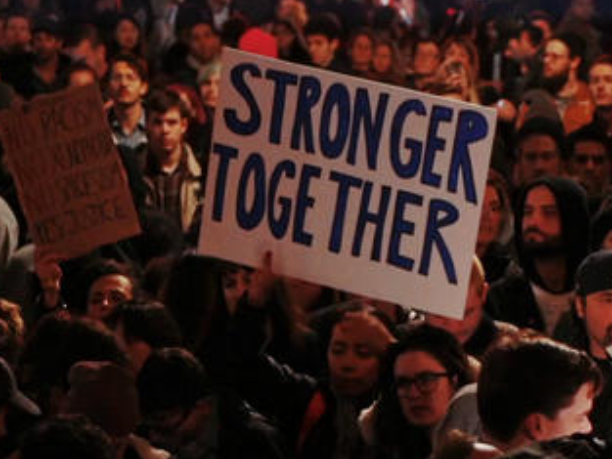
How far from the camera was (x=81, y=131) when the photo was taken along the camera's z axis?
9.64 m

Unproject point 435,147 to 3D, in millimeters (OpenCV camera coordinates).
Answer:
(393, -250, 7390)

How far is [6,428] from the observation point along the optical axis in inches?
267

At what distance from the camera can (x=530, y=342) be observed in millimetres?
5065

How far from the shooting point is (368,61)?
16386 mm

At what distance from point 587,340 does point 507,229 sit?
231 cm

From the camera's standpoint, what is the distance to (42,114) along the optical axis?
9.64m

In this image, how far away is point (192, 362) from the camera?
6.60 meters

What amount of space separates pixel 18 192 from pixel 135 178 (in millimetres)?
1646

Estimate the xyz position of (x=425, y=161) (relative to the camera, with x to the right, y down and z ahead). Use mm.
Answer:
(365, -209, 7414)

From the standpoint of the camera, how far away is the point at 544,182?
330 inches

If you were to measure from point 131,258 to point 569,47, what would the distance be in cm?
571

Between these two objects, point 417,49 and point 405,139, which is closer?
point 405,139

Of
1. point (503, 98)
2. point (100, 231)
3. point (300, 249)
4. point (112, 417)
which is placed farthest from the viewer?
point (503, 98)

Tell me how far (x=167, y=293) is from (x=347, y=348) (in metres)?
1.52

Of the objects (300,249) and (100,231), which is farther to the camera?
(100,231)

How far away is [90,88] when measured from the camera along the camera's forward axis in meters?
9.64

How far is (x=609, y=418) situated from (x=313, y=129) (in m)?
2.14

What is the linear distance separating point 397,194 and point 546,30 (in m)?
10.1

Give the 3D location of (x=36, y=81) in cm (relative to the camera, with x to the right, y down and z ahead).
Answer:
(-178, -98, 1605)

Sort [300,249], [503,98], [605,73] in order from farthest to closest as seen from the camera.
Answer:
[503,98]
[605,73]
[300,249]

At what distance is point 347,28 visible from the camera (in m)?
20.5

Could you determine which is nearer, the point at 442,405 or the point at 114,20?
the point at 442,405
